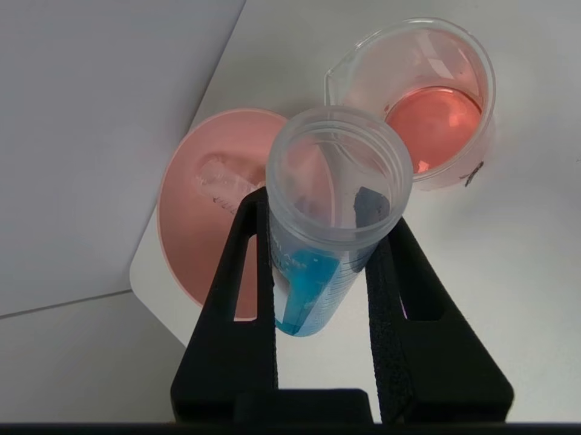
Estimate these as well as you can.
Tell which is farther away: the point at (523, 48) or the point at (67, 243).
The point at (67, 243) is the more distant one.

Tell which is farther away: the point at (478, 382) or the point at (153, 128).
The point at (153, 128) is the more distant one.

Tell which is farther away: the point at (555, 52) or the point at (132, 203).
The point at (132, 203) is the more distant one.

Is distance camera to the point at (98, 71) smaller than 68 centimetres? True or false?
true

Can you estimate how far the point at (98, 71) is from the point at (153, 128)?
roughly 7.8 centimetres

